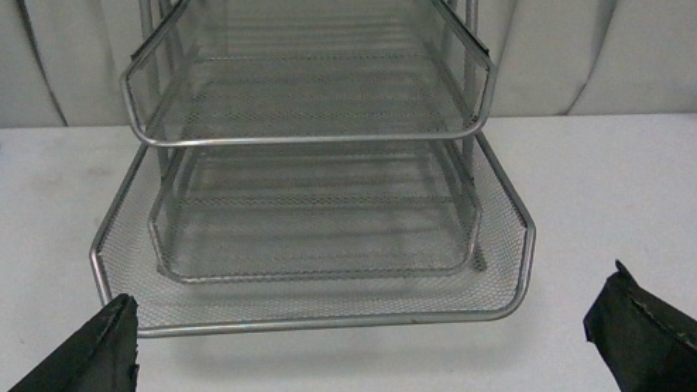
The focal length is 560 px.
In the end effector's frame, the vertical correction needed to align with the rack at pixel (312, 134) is 10.3 centimeters down.
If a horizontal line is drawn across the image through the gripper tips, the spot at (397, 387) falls below it.
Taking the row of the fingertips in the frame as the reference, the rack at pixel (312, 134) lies above it.
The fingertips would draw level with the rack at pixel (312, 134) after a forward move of 27.2 centimeters.
